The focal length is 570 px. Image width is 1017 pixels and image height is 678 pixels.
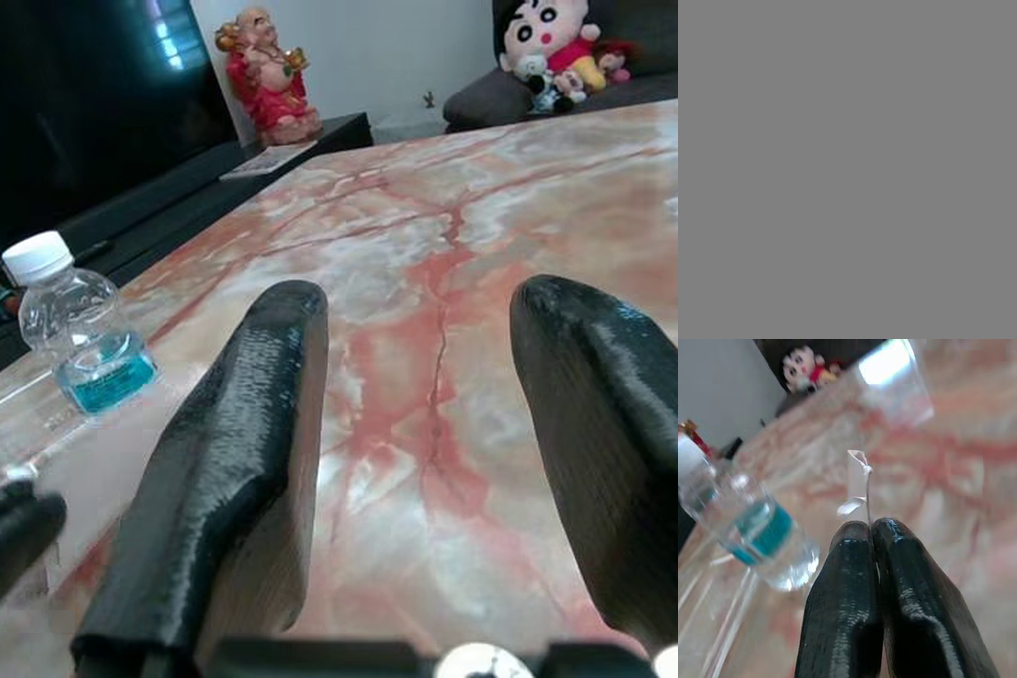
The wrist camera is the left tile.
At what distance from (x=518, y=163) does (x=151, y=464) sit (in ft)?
2.06

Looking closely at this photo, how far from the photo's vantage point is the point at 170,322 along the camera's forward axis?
519 mm

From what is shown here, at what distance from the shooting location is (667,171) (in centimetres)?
48.7

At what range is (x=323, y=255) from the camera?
1.781ft

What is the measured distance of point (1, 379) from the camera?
510 millimetres

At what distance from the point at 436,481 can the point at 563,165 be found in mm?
429

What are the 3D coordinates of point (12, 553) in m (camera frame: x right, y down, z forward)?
(-0.110, 0.072, 0.194)

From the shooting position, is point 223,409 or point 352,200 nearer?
point 223,409

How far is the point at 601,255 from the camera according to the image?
398mm

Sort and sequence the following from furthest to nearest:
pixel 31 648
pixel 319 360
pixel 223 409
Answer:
pixel 31 648 > pixel 319 360 > pixel 223 409

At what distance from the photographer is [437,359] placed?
1.138 feet

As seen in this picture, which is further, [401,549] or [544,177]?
[544,177]

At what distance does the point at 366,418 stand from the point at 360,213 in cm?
35.5

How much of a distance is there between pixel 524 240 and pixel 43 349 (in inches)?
13.60

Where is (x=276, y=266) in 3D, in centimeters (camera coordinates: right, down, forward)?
(-6.2, -7.0, 55.6)

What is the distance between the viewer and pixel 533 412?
3.83 inches

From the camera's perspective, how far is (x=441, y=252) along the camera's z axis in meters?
0.48

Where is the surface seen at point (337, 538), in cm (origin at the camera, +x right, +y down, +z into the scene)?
(-0.1, 8.8, 25.4)

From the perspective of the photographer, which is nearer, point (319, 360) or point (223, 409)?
point (223, 409)

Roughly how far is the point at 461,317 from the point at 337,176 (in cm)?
46.9

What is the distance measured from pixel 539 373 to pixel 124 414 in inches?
10.84

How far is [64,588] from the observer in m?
0.27

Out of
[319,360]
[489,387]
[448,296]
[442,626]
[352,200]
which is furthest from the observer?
[352,200]
